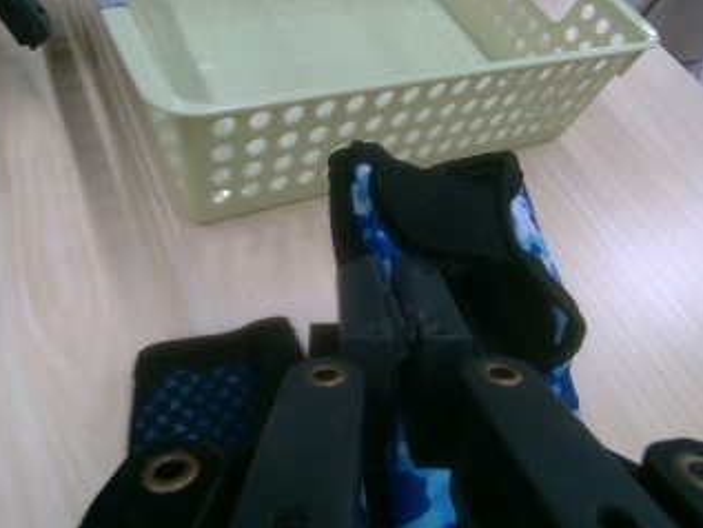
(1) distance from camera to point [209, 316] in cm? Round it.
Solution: 22 cm
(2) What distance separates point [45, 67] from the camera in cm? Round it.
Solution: 27 cm
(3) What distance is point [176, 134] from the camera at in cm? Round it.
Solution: 19 cm
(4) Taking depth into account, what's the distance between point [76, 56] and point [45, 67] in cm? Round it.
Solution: 2 cm
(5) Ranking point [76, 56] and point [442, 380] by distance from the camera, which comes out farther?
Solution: point [76, 56]
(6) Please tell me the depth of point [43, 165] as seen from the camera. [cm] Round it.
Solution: 24 cm
